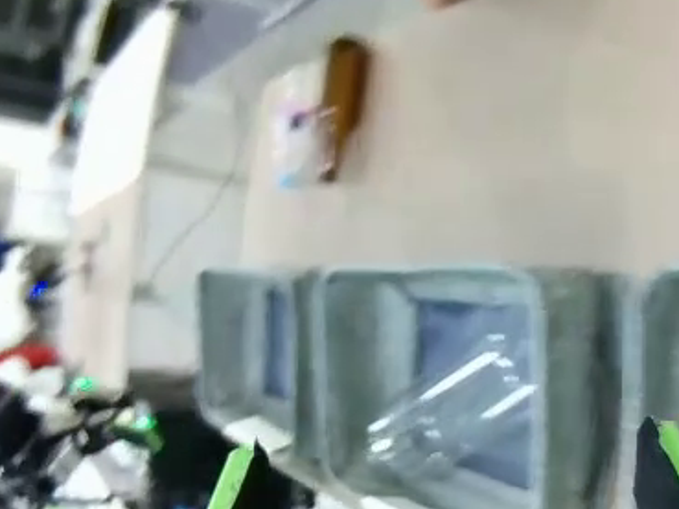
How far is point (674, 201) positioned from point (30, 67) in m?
4.729

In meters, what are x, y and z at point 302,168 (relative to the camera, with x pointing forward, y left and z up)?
(0.913, 0.052, 0.118)

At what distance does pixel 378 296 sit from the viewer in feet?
2.142

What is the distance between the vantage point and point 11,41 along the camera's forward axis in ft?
13.647

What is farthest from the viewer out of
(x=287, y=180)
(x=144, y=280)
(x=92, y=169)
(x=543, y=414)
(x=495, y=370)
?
(x=92, y=169)

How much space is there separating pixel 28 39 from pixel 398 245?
4.416 meters

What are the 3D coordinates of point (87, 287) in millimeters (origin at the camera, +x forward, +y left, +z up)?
(2003, 795, -95)

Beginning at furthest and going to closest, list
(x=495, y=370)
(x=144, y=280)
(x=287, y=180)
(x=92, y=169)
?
(x=92, y=169) → (x=144, y=280) → (x=287, y=180) → (x=495, y=370)

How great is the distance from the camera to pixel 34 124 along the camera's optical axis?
4403 mm

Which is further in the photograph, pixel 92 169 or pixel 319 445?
pixel 92 169

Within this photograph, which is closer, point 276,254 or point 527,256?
point 527,256

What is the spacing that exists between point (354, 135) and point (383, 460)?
41.5cm

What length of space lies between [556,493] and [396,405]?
10.05 inches

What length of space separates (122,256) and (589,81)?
56.16 inches

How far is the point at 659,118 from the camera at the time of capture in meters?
0.464

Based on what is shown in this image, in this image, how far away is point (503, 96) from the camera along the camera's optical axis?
2.019 feet

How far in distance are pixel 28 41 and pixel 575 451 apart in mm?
4755

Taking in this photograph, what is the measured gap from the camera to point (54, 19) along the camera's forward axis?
4.219 metres

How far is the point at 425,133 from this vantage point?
71.4 cm

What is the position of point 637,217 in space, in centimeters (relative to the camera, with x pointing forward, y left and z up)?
(47.2, -22.5, 3.0)

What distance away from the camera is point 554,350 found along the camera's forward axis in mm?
413

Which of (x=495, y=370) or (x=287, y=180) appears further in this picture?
(x=287, y=180)

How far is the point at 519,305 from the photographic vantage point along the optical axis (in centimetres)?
54.5
